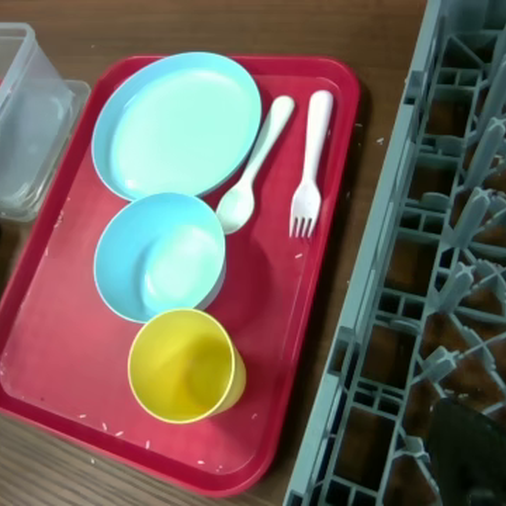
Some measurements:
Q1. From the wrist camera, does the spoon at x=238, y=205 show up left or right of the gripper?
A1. right

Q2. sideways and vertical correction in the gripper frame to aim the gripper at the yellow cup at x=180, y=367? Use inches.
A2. left 1.0; down 6.3

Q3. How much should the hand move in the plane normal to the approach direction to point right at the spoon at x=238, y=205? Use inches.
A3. right 0.9; down 2.6

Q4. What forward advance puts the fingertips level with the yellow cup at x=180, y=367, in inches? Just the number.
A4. 8.5

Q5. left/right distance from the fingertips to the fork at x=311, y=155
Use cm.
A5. right 9.0

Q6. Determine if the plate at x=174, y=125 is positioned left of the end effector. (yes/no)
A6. yes

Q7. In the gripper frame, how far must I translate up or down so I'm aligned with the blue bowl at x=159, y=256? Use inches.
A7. down 4.4

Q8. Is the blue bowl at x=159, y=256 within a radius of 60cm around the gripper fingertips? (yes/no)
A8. yes

